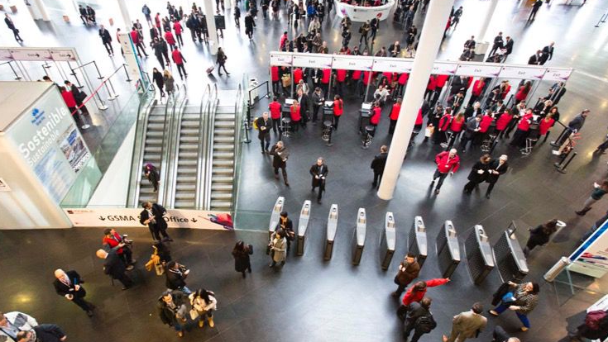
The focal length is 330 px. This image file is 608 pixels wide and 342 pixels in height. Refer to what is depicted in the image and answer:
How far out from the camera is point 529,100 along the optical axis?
12.7 metres

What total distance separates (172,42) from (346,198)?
12.4 metres

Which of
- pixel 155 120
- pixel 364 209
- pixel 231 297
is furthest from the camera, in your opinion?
pixel 155 120

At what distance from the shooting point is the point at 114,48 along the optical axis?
1718 centimetres

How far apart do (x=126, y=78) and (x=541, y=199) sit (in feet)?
52.5

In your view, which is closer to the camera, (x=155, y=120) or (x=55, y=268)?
(x=55, y=268)

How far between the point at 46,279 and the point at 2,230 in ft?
7.71

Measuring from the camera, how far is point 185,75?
1462cm

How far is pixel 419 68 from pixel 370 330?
5326 millimetres

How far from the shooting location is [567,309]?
22.7 ft

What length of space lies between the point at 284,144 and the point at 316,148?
3.58 ft

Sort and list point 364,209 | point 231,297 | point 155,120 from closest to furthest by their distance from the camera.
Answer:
point 231,297
point 364,209
point 155,120

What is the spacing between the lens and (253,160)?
1063 cm

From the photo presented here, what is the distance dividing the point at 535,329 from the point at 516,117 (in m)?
6.97

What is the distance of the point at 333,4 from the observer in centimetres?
2506

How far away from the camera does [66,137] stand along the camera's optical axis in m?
8.76

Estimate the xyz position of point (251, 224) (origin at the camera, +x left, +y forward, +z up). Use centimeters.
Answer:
(132, 816, -132)

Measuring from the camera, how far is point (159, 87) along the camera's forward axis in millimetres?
12084

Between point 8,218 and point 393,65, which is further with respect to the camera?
point 393,65

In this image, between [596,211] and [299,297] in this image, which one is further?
[596,211]

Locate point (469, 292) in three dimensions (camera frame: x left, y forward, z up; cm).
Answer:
(-345, 709, -254)

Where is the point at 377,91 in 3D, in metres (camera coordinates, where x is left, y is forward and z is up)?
(-2.66, 12.27, 2.91)

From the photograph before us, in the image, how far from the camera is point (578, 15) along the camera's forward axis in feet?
75.7
